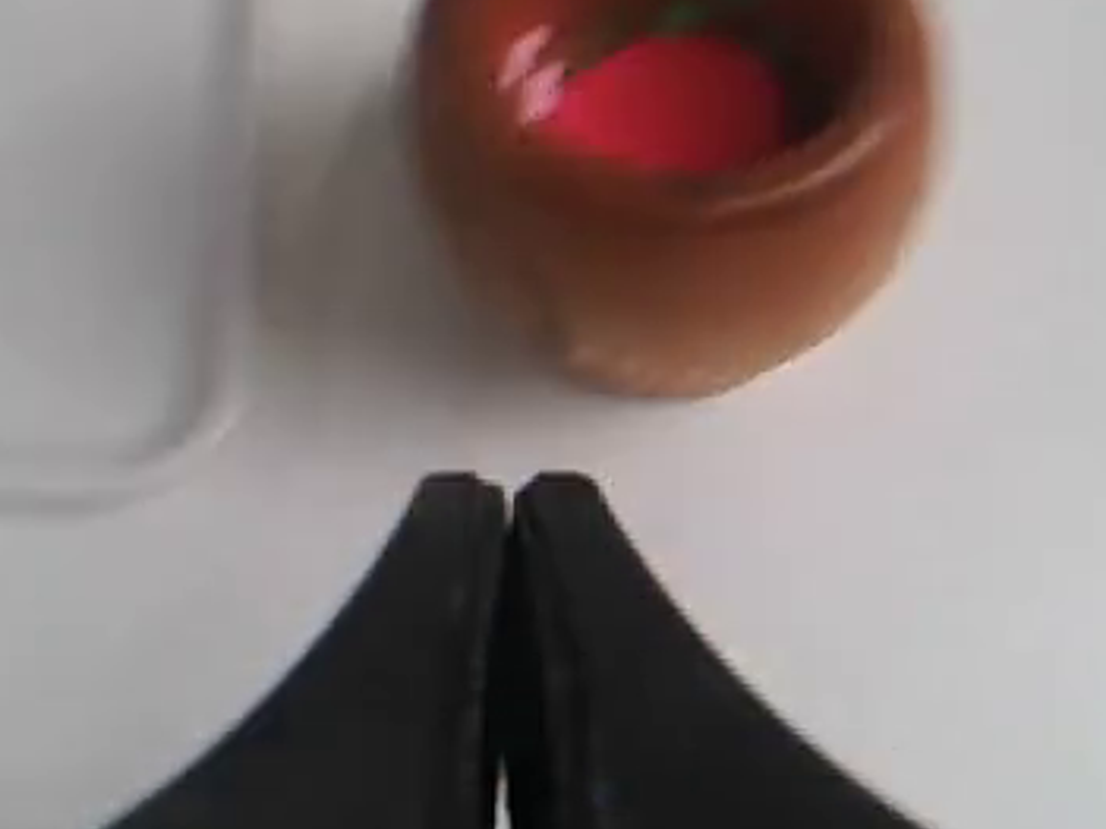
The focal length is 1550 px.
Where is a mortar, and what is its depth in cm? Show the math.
Pixel: (694, 250)
Opposite edges: (411, 115), (940, 115)
Size in pixels = 940 - 411 = 529 px
Actual size: about 9.7 cm
Depth = focal length * actual size / size in pixels = 1550 * 9.7 / 529 = 28.4 cm
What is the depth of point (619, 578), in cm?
9.8
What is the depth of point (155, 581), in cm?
34.4
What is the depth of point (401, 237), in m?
0.380
